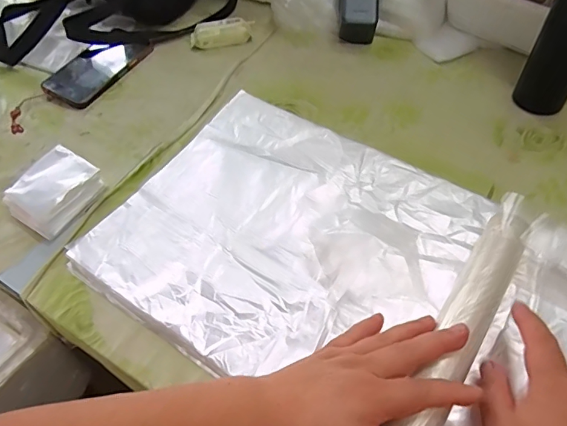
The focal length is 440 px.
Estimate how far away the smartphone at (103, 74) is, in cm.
66.3
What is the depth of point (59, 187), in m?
0.49
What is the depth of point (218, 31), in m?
0.69
